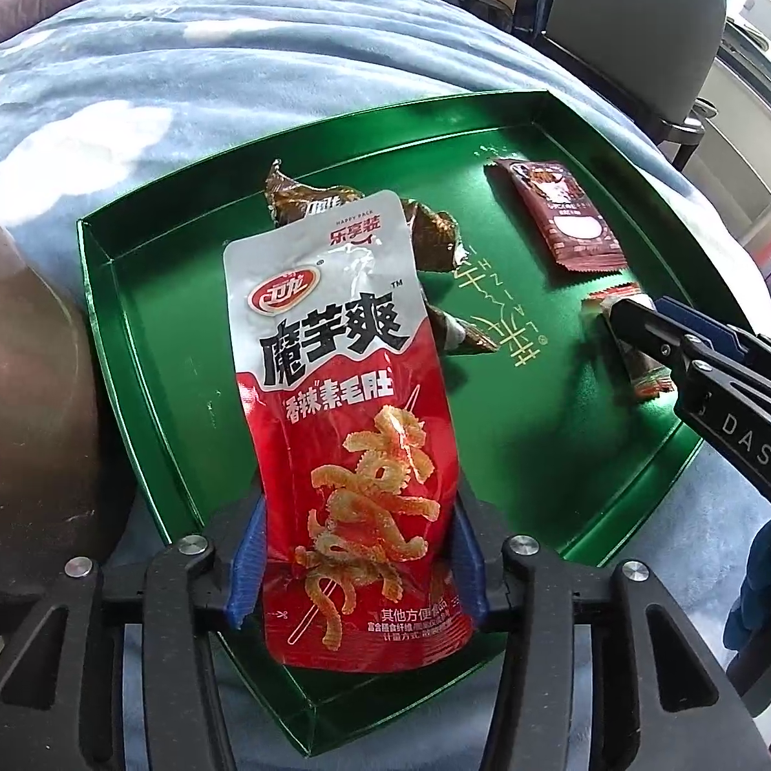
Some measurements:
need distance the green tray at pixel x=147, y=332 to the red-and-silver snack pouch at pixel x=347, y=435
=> 0.105 metres
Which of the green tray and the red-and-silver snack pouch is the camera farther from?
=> the green tray
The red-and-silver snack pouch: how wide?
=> 0.053 metres
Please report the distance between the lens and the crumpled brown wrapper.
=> 0.132 metres
